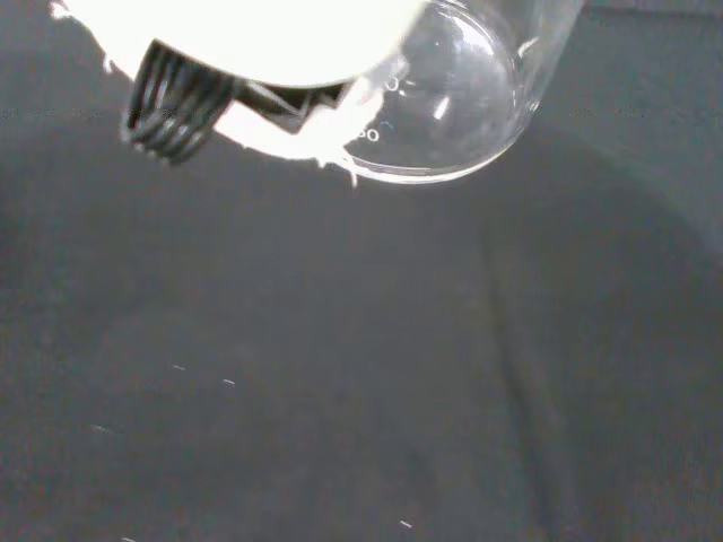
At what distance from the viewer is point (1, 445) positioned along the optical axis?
0.908 feet

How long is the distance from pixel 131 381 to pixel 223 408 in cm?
4.1

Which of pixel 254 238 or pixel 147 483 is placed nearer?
pixel 147 483

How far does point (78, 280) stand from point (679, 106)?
36.9cm

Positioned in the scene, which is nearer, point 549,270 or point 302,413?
point 302,413

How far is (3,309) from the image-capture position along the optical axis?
1.011ft

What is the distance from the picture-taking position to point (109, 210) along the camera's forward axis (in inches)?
13.53

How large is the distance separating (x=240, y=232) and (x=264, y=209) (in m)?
0.019

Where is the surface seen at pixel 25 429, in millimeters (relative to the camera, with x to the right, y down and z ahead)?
(-137, 64, 281)

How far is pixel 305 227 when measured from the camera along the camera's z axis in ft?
1.159

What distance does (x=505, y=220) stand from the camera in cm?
37.2

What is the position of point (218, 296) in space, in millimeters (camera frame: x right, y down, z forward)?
(-69, 12, 326)

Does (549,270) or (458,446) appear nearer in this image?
(458,446)

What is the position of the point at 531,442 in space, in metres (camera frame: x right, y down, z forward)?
(0.074, 0.075, 0.306)

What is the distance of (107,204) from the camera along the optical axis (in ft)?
1.133

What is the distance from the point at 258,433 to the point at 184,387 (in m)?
0.038

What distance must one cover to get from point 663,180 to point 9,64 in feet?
1.236

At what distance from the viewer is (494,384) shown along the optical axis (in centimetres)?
31.9

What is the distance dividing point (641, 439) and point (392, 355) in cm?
11.8

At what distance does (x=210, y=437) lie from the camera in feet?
0.948

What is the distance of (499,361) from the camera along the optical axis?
32.6 cm
